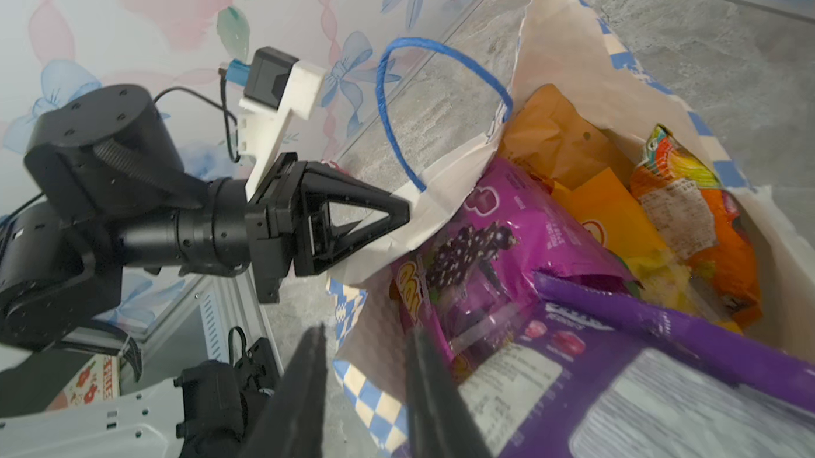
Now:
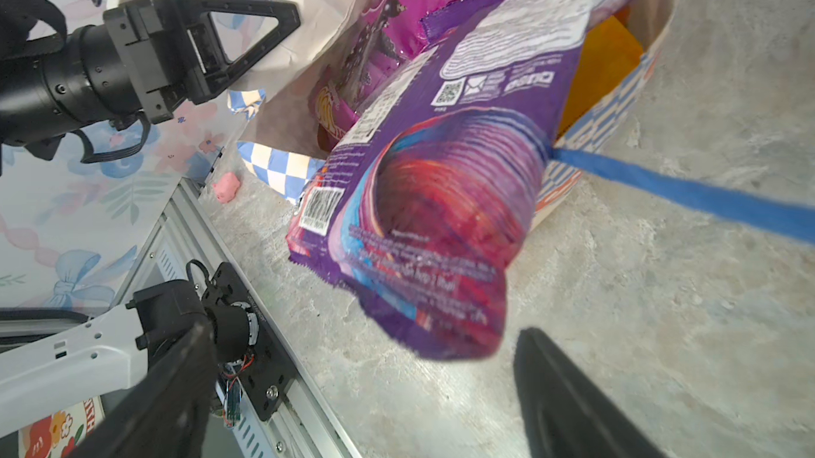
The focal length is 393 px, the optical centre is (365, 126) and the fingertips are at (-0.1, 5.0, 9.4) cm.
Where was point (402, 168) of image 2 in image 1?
out of view
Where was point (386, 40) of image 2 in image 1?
[492, 270]
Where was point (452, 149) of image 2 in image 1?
out of view
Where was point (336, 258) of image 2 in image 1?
out of view
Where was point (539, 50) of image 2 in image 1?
out of view
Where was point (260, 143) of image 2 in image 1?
[355, 364]
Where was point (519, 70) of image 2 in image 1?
out of view
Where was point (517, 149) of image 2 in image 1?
out of view
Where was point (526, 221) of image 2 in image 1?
out of view
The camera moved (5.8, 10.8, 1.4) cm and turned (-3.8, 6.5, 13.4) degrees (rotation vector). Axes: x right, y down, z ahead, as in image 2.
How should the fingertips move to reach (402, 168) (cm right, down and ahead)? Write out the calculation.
Same point in image 1: out of view, so can't triangulate
Depth by eye ≈ 13.5 cm
Right of the camera = (x - centre x) · depth / focal length = (402 - 365) · 13.5 / 393 = 1.3 cm
Down from the camera = (y - centre y) · depth / focal length = (168 - 126) · 13.5 / 393 = 1.4 cm
From the fingertips = (right, down, depth) - fingertips = (1.3, 1.4, 13.5) - (-0.1, 5.0, 9.4) = (1.4, -3.6, 4.1) cm
If I closed now, would that point be between the fingertips? no
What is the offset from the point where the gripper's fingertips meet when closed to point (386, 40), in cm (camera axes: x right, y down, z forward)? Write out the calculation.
Same point in image 1: (492, 270)
Lens distortion: small, but non-square pixels can throw off triangulation
Depth by eye ≈ 26.8 cm
Right of the camera ≈ 1.4 cm
Down from the camera ≈ -5.5 cm
From the fingertips = (right, down, depth) - fingertips = (1.4, -5.5, 26.8) - (-0.1, 5.0, 9.4) = (1.5, -10.5, 17.4) cm
If I closed now, would that point be between the fingertips? no
